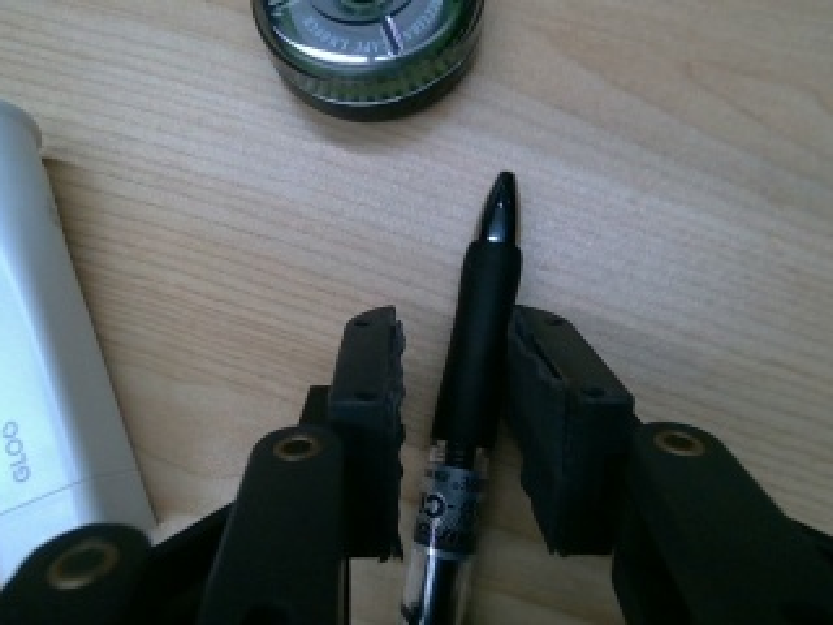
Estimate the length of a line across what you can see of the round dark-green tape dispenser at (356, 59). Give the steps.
Physical size ≈ 4.2 cm
Endpoints: (274, 59), (472, 59)
Apparent size = 472 - 274 = 198 px
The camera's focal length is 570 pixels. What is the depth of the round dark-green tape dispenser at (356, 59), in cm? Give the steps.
Distance from the camera = focal length × physical size / apparent size = 570 × 4.2 / 198 = 12.1 cm
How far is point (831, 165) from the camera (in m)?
0.12
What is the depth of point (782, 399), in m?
0.11
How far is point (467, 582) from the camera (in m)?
0.08
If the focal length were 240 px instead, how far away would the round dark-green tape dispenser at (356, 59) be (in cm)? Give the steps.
Distance from the camera = focal length × physical size / apparent size = 240 × 4.2 / 198 = 5.1 cm
